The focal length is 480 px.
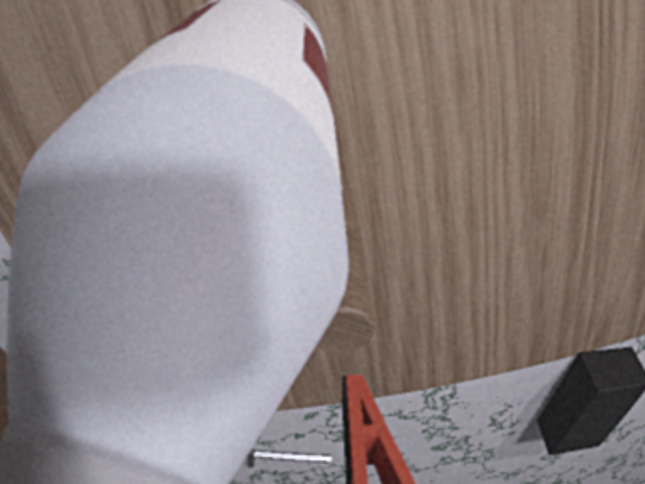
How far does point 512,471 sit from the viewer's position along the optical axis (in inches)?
15.94

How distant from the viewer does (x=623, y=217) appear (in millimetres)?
225

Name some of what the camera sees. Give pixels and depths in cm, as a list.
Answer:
- hex key (285, 456): 35.1 cm
- bottle (168, 276): 4.8 cm
- cylinder (354, 302): 17.3 cm
- block (593, 400): 27.0 cm

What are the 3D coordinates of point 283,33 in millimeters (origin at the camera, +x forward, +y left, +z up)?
(112, 10, 52)

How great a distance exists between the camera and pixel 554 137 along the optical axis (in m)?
0.197

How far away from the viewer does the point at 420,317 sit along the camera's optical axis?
0.262m

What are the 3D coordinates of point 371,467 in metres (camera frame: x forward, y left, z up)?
(0.377, -0.042, -0.193)

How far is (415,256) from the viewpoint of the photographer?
0.773ft

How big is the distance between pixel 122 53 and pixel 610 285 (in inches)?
11.37

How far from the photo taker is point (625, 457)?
0.426 meters

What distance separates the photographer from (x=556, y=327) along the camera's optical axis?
0.902 ft

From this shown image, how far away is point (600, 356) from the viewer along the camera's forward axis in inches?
11.34

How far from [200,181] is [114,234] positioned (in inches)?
0.47
